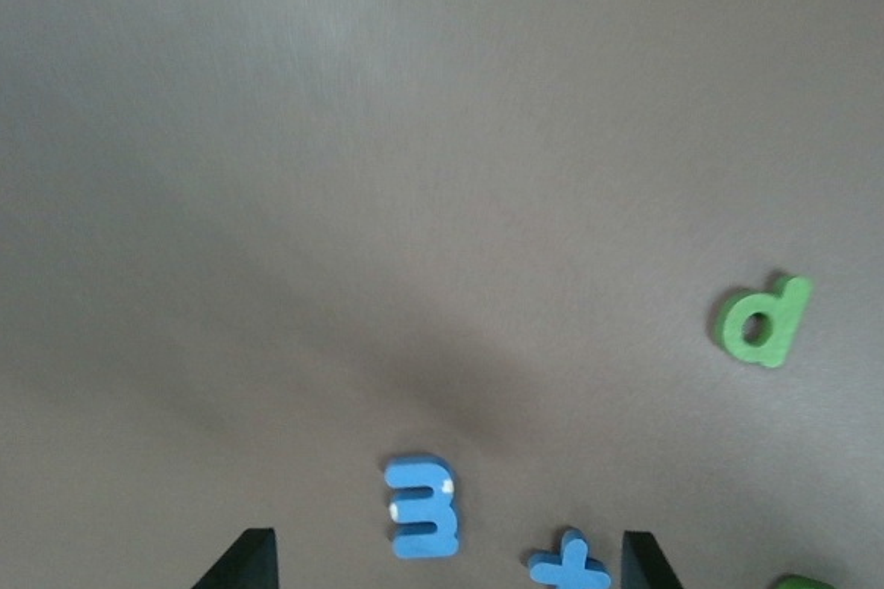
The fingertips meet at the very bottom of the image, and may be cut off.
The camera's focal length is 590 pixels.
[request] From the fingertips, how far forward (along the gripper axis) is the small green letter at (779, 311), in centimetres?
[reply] 4.2 cm more.
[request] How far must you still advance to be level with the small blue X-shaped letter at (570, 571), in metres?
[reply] About 0.050 m.
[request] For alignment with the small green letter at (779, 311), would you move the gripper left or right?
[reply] My answer: right.
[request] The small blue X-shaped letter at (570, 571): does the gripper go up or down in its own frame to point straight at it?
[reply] Move down.
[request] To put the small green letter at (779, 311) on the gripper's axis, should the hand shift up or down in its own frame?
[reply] Go up.
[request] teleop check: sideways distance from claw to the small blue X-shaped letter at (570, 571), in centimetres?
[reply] It's 4.1 cm right.
